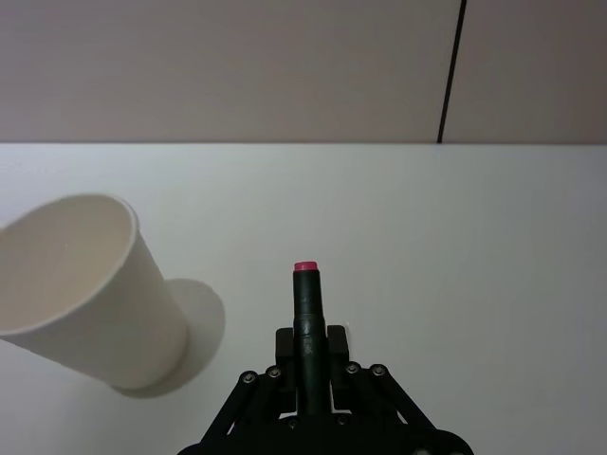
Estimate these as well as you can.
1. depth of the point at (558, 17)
I'd say 341 millimeters.
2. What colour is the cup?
Off-white
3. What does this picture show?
A robot-style gripper is holding a dark pen-like object over a white surface, with a cup off to the left.
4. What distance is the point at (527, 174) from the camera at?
Around 423 millimeters.
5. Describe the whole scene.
A black gripper at the bottom of the view holds a dark, pen-like object with a pinkish-red end. A pale, empty-looking cup stands on a white surface to the left, casting a soft shadow. Behind the surface is a plain light panel with a dark line running down it on the right.
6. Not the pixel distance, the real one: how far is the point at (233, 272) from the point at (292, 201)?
About 106 millimeters.
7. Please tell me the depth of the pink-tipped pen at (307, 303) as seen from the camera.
Around 181 millimeters.
